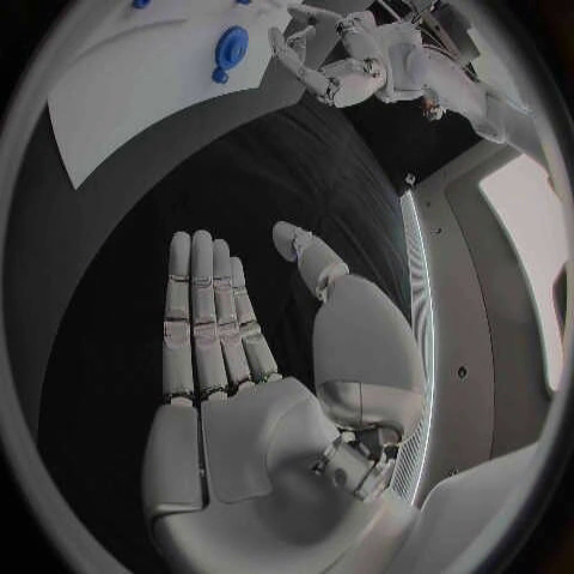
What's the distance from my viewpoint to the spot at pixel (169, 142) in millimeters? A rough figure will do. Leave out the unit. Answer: 188
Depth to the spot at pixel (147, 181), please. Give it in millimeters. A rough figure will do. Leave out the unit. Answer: 196
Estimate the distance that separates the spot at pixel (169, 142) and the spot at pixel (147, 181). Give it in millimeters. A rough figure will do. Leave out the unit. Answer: 64
